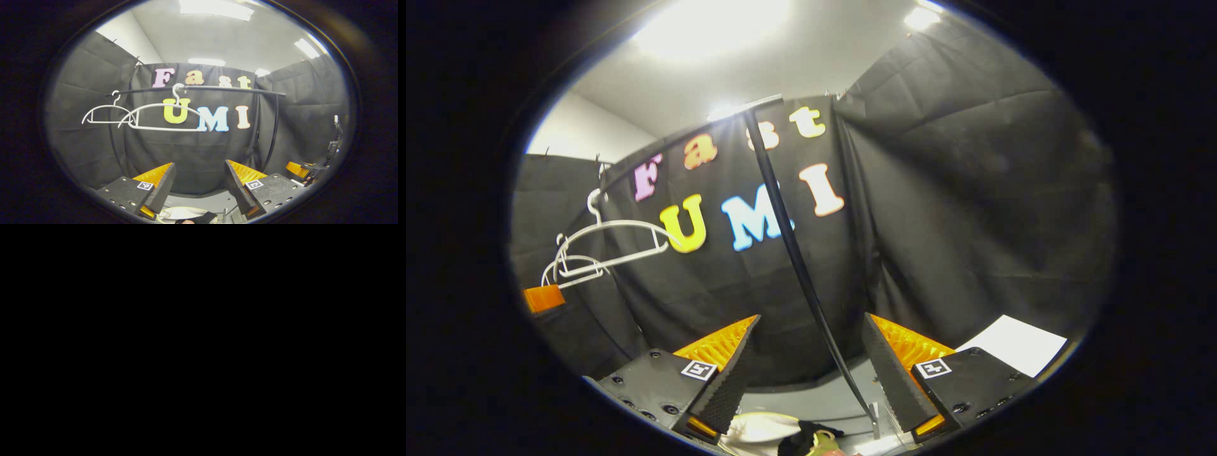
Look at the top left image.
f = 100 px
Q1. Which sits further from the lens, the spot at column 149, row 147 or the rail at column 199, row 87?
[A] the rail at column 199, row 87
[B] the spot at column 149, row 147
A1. B

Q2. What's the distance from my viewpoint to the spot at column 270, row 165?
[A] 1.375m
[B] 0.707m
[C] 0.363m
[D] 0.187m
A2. B

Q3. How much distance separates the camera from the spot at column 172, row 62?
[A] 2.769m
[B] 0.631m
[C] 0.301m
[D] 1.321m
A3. D

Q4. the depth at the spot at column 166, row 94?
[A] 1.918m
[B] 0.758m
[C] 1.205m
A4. C

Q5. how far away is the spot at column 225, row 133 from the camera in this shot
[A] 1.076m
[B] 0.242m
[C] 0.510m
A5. A

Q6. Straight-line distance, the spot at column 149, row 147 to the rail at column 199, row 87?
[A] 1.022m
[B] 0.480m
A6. A

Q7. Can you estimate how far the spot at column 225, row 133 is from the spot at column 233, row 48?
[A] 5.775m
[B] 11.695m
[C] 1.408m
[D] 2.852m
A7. D

